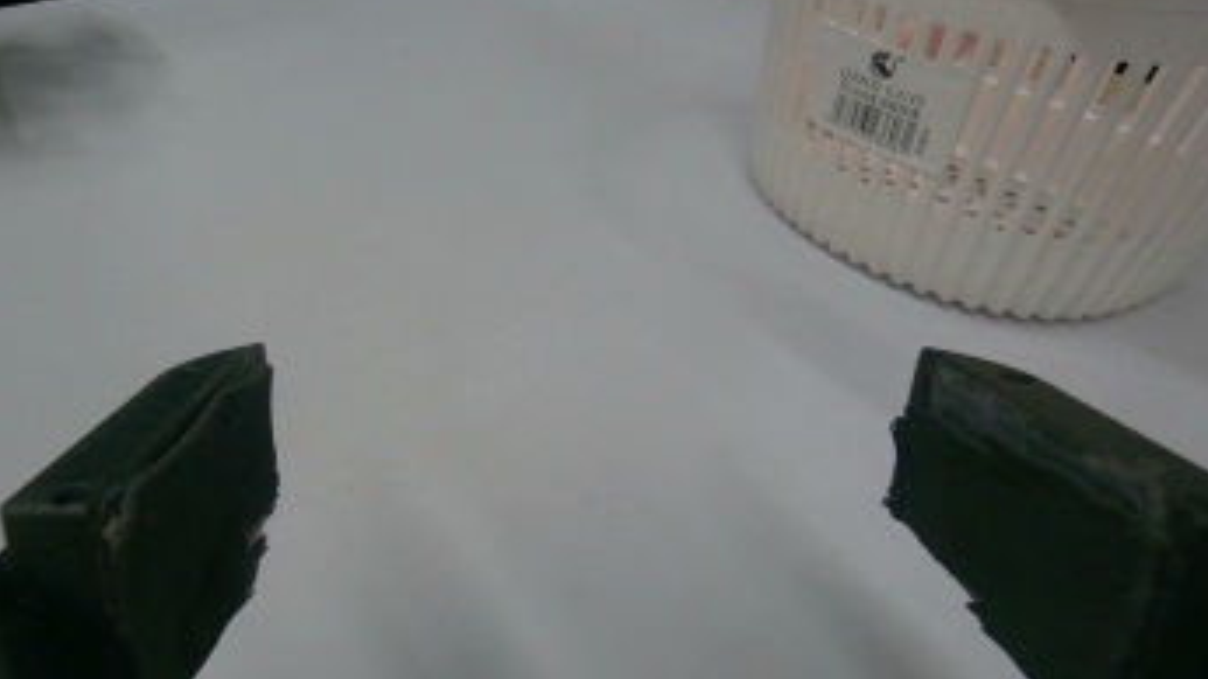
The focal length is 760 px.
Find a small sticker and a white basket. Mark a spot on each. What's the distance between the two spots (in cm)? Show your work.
Small sticker: at (891, 99), depth ~ 21.3 cm
White basket: at (1017, 159), depth ~ 20.0 cm
Difference across the image ~ 3.3 cm
Depth difference = 21.3 - 20.0 = 1.3 cm
Total distance = sqrt(difference across the image**2 + depth difference**2) = sqrt(3.3**2 + 1.3**2) = 3.5 cm
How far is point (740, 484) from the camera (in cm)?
19.1
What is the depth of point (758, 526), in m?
0.181
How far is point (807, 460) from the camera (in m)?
0.196
